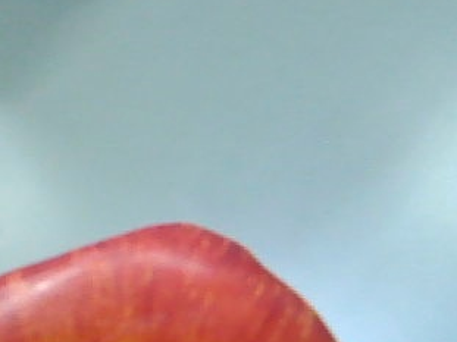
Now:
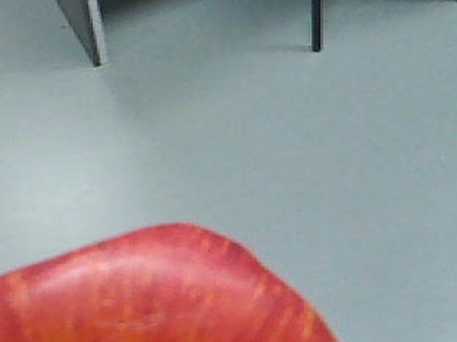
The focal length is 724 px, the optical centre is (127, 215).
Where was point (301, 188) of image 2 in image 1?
[178, 113]
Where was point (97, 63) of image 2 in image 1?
out of view
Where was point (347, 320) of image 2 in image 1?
[254, 220]
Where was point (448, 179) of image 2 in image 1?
[307, 58]
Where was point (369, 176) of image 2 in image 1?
[235, 80]
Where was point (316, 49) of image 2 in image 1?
out of view
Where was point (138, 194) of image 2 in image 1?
[29, 171]
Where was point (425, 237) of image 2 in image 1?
[301, 118]
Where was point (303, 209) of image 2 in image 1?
[185, 131]
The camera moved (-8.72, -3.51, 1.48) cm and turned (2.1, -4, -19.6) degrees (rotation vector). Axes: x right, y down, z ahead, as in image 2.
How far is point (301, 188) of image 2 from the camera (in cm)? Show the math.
Match in image 1: (178, 113)
Lens distortion: small
Without the rotation = (178, 113) rotated by (-2.1, 4, 19.6) degrees = (255, 170)
Shift in x = 255 - 301 = -46 px
Pixels from centre = 255 - 127 = 128 px
Depth = (focal length × move right - pixels from centre × move ahead) / shift = (724 × (-8.72) - 128 × 1.48) / (-46) = (-6313.28 - 189.44) / (-46) = -6502.72 / (-46) = 141.4 cm
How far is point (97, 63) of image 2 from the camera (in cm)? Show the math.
Match in image 1: out of view, so can't triangulate
Estimated depth ≈ 165.9 cm
